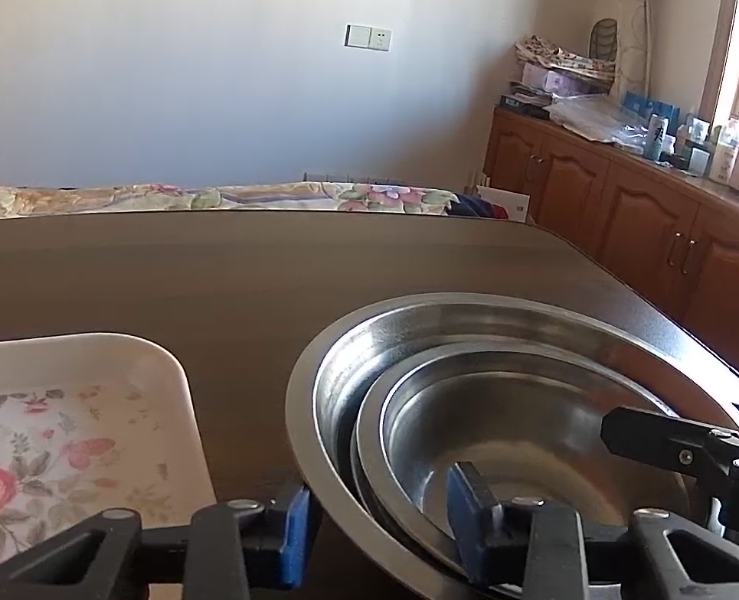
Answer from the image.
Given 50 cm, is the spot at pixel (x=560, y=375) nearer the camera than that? Yes
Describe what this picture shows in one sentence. A robot gripper with black and blue fingers reaches over a dark table holding nested metal bowls and a floral tray, with a pale wall and cluttered wooden cabinets in the background.
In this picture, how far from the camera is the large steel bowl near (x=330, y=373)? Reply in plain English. Maybe 17.9 cm.
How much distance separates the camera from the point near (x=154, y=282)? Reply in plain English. Looks like 35.2 cm.
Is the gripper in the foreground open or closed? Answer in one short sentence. The gripper is open.
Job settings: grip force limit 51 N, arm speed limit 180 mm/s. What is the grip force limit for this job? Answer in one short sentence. The grip force limit is 51 N.
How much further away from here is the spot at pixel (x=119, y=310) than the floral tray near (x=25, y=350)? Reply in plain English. 10.5 cm.
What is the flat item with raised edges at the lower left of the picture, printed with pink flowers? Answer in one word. Tray
